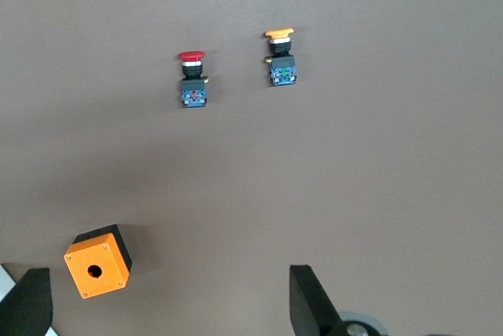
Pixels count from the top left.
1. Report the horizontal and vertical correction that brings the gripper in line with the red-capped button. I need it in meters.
right 0.00 m, up 0.11 m
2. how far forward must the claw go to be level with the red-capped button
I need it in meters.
about 0.42 m
